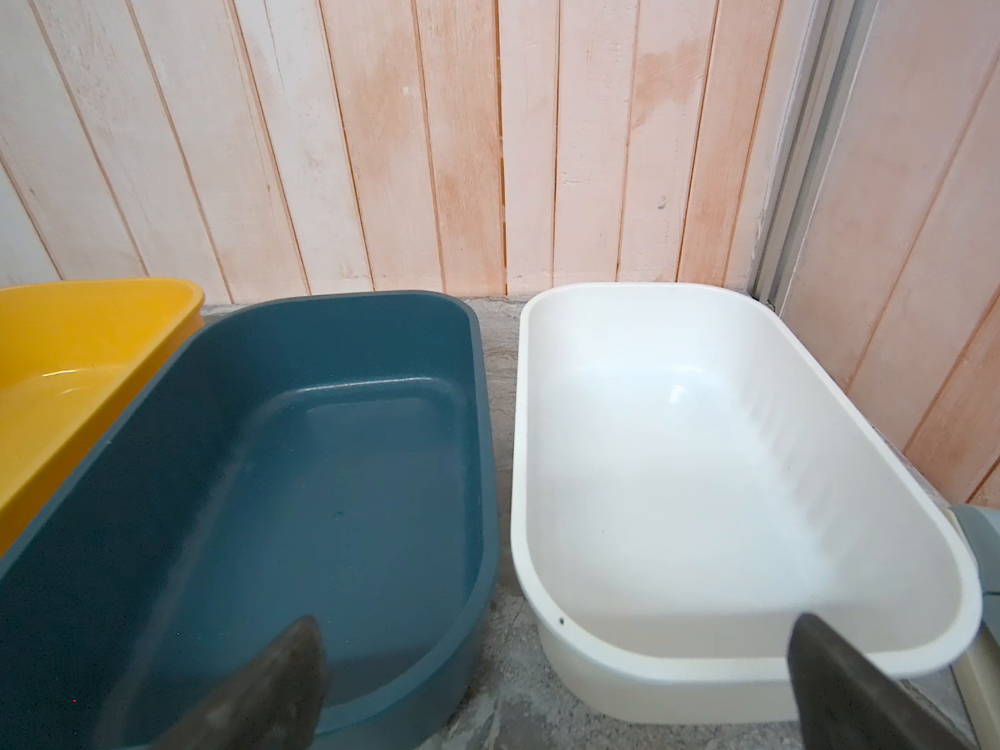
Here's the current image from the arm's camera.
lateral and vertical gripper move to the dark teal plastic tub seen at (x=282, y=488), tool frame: left: 14.8 centimeters, then down: 8.2 centimeters
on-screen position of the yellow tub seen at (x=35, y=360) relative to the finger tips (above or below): above
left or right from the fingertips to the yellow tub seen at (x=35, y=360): left
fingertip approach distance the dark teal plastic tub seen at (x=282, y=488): 14.4 centimeters
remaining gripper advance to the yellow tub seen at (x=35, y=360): 23.9 centimeters
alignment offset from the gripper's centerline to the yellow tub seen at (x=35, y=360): left: 36.1 centimeters, then down: 5.2 centimeters
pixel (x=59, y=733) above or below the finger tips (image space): below
